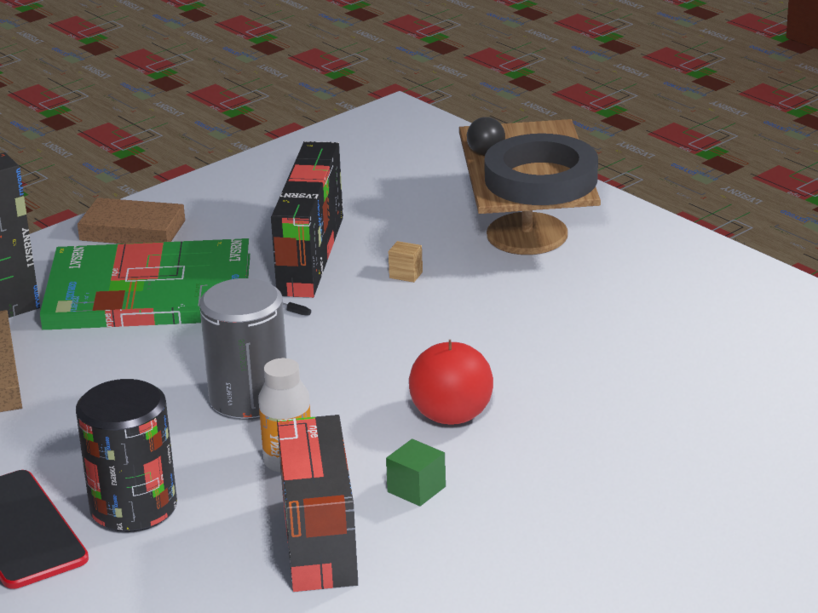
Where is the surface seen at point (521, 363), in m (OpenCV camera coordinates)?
(0.106, 0.053, 1.892)

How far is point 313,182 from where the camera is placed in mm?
2031

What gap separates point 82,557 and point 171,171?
278.8cm

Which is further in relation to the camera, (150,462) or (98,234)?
(98,234)

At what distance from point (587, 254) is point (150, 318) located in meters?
0.452

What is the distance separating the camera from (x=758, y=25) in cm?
496.4

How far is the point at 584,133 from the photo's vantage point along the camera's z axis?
4.471m

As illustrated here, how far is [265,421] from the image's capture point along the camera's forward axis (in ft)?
5.681

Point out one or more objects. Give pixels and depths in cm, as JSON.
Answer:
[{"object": "block", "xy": [406, 261], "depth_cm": 202.2}, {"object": "cube", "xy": [416, 472], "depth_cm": 168.5}]

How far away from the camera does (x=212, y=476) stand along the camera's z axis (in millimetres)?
1749

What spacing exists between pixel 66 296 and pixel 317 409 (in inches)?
12.50

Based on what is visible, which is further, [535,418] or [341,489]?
[535,418]

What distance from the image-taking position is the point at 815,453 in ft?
5.738

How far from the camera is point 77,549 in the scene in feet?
5.417

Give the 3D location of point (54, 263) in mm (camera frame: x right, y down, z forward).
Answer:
(-361, -44, 2051)

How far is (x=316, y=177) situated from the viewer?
6.695ft

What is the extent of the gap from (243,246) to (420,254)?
18.6 cm

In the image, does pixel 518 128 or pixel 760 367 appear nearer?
pixel 760 367
